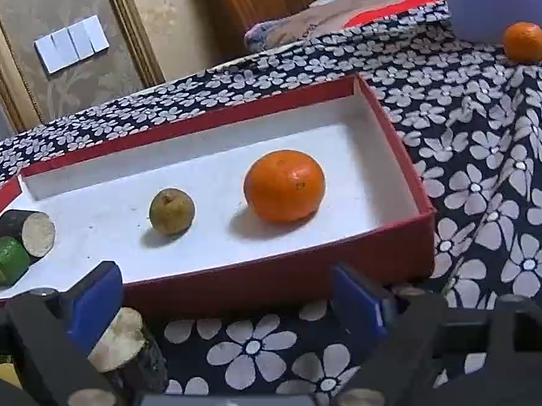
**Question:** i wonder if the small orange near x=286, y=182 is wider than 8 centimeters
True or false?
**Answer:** False.

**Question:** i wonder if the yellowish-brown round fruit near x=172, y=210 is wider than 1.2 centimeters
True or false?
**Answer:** True.

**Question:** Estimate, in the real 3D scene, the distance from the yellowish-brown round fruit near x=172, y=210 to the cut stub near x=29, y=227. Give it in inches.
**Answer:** 4.5 inches.

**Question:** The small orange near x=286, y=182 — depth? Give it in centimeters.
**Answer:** 24.2 centimeters.

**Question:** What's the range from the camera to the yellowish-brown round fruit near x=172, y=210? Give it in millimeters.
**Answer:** 270 millimeters.

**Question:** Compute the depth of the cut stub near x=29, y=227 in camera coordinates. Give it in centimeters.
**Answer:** 30.2 centimeters.

